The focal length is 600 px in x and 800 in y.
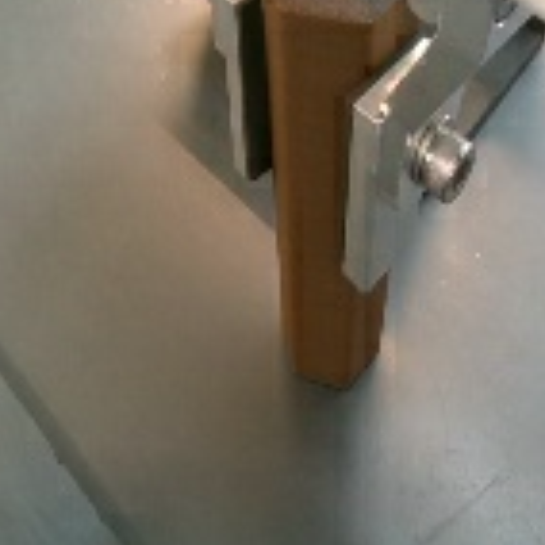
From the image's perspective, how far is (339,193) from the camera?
13.7 cm

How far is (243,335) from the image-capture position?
197 millimetres

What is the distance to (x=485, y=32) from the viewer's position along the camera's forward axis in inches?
3.75

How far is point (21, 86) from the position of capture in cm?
25.5

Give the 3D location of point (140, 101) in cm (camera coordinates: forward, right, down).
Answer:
(24.8, -5.4, -5.2)

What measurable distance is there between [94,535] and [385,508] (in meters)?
0.080

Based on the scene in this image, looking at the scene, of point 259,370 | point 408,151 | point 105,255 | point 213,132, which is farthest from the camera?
point 213,132

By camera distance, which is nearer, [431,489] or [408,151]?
[408,151]

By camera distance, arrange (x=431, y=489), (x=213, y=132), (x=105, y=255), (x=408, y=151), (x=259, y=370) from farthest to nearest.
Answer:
1. (x=213, y=132)
2. (x=105, y=255)
3. (x=259, y=370)
4. (x=431, y=489)
5. (x=408, y=151)

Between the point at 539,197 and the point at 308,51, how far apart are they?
135mm

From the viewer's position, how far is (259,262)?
0.209 meters

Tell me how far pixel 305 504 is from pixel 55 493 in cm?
6.8

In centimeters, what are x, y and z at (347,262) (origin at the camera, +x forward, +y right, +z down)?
(14.3, 1.8, -0.2)

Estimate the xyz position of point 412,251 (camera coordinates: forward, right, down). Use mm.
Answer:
(209, 49, -5)

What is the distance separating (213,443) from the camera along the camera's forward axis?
7.11 inches

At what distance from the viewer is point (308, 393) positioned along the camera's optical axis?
0.611ft

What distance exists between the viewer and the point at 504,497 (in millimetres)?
169

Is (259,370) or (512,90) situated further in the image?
(512,90)

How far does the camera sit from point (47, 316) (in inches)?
8.01

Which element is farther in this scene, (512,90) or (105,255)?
(512,90)

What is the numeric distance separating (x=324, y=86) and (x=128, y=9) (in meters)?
0.181

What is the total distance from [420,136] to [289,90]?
0.028 meters

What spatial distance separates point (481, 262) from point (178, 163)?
0.378 feet
